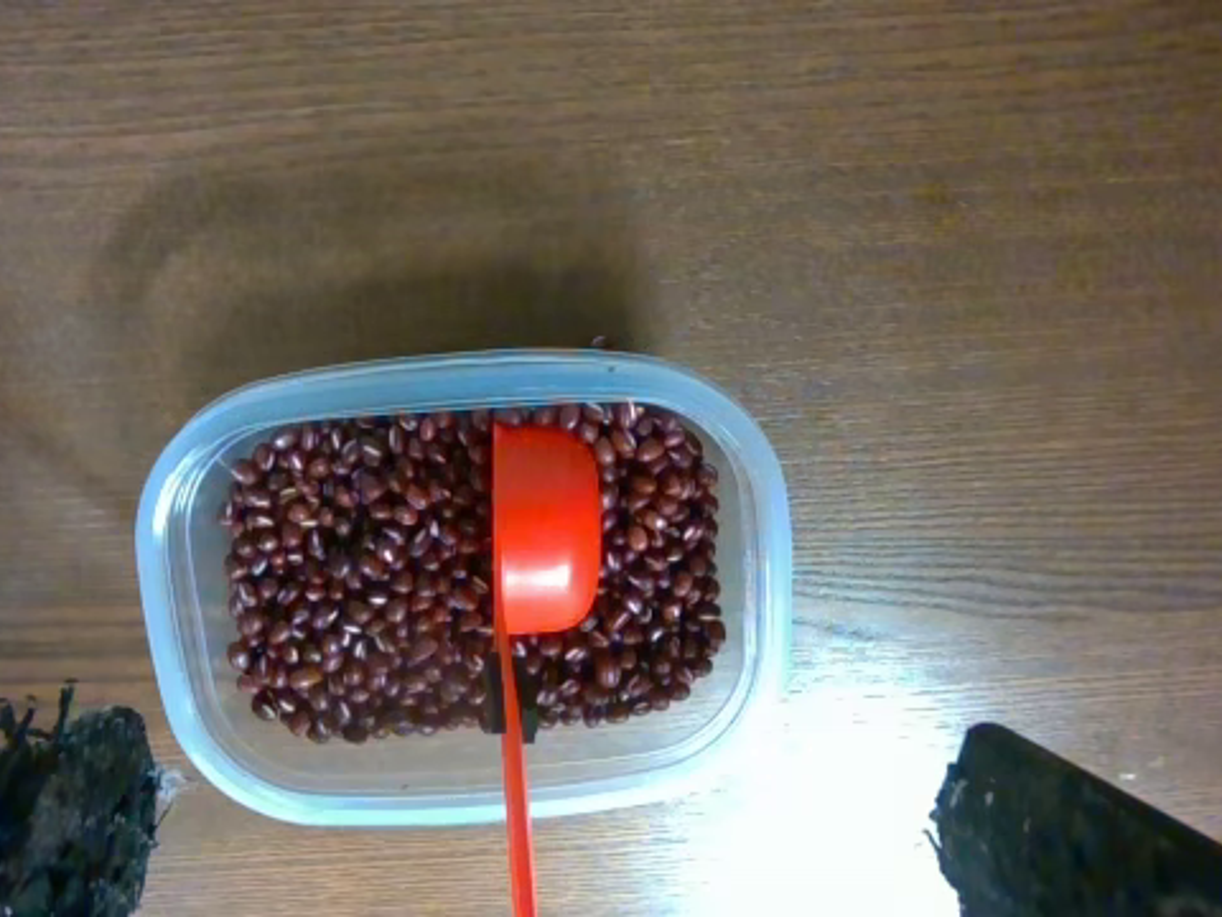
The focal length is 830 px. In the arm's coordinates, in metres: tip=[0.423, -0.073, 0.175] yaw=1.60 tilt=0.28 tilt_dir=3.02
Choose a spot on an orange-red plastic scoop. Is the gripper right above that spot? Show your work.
Orange-red plastic scoop: at (548, 487)
Spot straight below the gripper: (542, 526)
Error right in the image ≈ 0.002 m
Error up in the image ≈ 0.009 m
Image right, in the arm's axes = (cos(yaw), sin(yaw)) = (cos(1.60), sin(1.60)) = (-0.029, 1.000)
Image up, in the arm's axes = (-sin(yaw), cos(yaw)) = (-1.000, -0.029)
Move = error right × image right + error up × image up = 0.002 × (-0.029, 1.000) + 0.009 × (-1.000, -0.029) = (-0.009, 0.002) m
Target = tip + move = (0.423, -0.073) + (-0.009, 0.002) = (0.414, -0.071) m
Length of the move = √((-0.009)² + 0.002²) = 0.009 m
Lined up (within 0.02 m)? 0.009 < 0.02, so yes
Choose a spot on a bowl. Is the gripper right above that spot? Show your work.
Bowl: at (418, 778)
Spot straight below the gripper: (542, 526)
Error right in the image ≈ -0.033 m
Error up in the image ≈ -0.073 m
Image right, in the arm's axes = (cos(yaw), sin(yaw)) = (cos(1.60), sin(1.60)) = (-0.029, 1.000)
Image up, in the arm's axes = (-sin(yaw), cos(yaw)) = (-1.000, -0.029)
Move = error right × image right + error up × image up = -0.033 × (-0.029, 1.000) + (-0.073) × (-1.000, -0.029) = (0.074, -0.031) m
Target = tip + move = (0.423, -0.073) + (0.074, -0.031) = (0.497, -0.104) m
Length of the move = √(0.074² + (-0.031)²) = 0.080 m
Lined up (within 0.02 m)? 0.080 ≥ 0.02, so no
